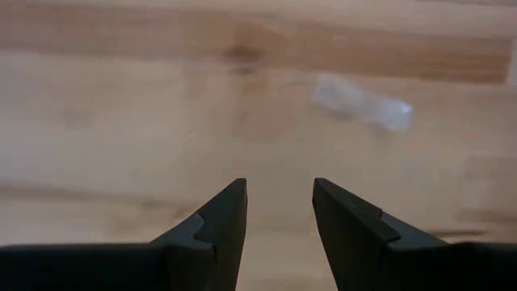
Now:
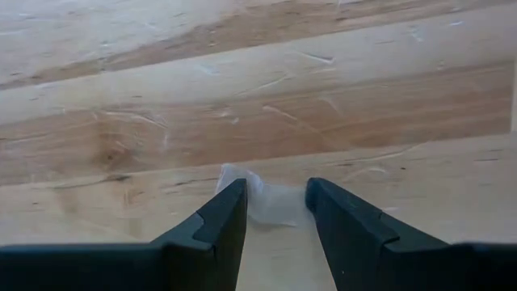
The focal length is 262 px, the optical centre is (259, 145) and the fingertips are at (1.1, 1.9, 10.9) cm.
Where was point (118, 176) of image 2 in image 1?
[243, 70]
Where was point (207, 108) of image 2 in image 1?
[327, 30]
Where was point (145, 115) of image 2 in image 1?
[280, 27]
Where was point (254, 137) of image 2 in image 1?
[354, 57]
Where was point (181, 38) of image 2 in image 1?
out of view
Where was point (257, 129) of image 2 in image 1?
[357, 52]
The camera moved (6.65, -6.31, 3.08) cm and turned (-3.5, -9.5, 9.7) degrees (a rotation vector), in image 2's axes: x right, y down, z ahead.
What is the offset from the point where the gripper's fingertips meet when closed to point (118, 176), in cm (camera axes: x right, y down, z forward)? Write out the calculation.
Same point in image 1: (243, 70)
Lens distortion: small
Without the rotation = (243, 70) rotated by (3.5, 9.5, -9.7) degrees = (272, 53)
Disparity in x = 272 - 118 = 154 px
Pixels from centre = 272 - 259 = 13 px
Depth = (focal length · move right - pixels from centre · move ahead) / disparity = (262 · 6.65 - 13 · 3.08) / 154 = (1742.3 - 40.04) / 154 = 1702.26 / 154 = 11.1 cm
Right of the camera = (x - centre x) · depth / focal length = (118 - 259) · 11.1 / 262 = -6.0 cm
Down from the camera = (y - centre y) · depth / focal length = (176 - 145) · 11.1 / 262 = 1.3 cm
From the fingertips = (right, down, depth) - fingertips = (-6.0, 1.3, 11.1) - (1.1, 1.9, 10.9) = (-7.1, -0.6, 0.2) cm
Would closing now pinch that exact spot? no
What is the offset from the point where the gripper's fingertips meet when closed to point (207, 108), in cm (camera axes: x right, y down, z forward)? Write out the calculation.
Same point in image 1: (327, 30)
Lens distortion: small
Without the rotation = (327, 30) rotated by (3.5, 9.5, -9.7) degrees = (355, -11)
Disparity in x = 355 - 207 = 148 px
Pixels from centre = 355 - 259 = 96 px
Depth = (focal length · move right - pixels from centre · move ahead) / disparity = (262 · 6.65 - 96 · 3.08) / 148 = (1742.3 - 295.68) / 148 = 1446.62 / 148 = 9.8 cm
Right of the camera = (x - centre x) · depth / focal length = (207 - 259) · 9.8 / 262 = -1.9 cm
Down from the camera = (y - centre y) · depth / focal length = (108 - 145) · 9.8 / 262 = -1.4 cm
From the fingertips = (right, down, depth) - fingertips = (-1.9, -1.4, 9.8) - (1.1, 1.9, 10.9) = (-3.0, -3.3, -1.1) cm
Would closing now pinch that exact spot? no
